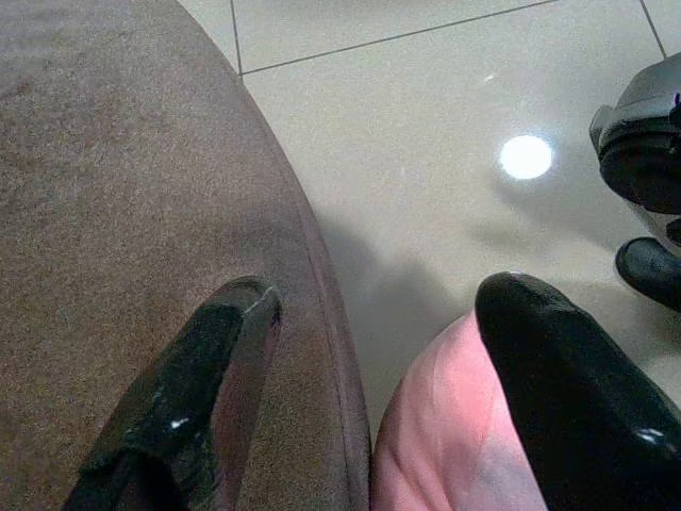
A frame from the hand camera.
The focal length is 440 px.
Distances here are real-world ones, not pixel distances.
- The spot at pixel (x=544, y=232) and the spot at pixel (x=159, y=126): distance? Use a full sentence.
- The distance of the spot at pixel (x=544, y=232) from the spot at pixel (x=159, y=126) is about 49.3 cm.
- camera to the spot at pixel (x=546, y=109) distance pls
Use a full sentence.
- Relative to the camera, the spot at pixel (x=546, y=109) sits at a depth of 58.2 cm.
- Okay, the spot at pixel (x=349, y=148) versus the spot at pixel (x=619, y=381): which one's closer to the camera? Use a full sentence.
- Looking at the spot at pixel (x=349, y=148) and the spot at pixel (x=619, y=381), the camera sits closer to the spot at pixel (x=619, y=381).
